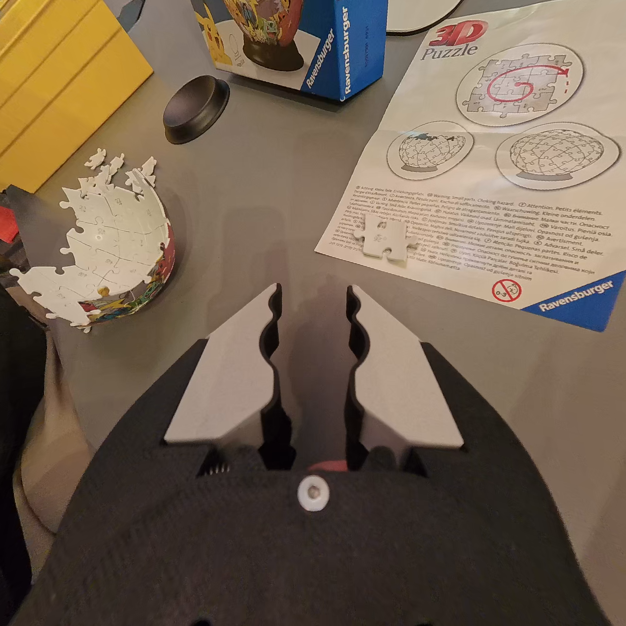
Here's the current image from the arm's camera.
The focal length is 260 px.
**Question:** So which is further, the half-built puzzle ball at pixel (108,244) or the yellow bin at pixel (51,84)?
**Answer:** The yellow bin

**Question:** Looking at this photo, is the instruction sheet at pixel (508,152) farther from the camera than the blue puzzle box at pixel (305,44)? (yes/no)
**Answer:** No

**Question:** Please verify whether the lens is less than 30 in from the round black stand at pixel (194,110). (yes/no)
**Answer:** Yes

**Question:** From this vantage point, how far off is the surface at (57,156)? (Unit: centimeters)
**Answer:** 38.9 cm

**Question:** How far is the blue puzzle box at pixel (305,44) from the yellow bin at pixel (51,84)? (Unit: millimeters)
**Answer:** 372 mm

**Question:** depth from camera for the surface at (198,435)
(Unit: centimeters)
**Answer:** 6.3 cm

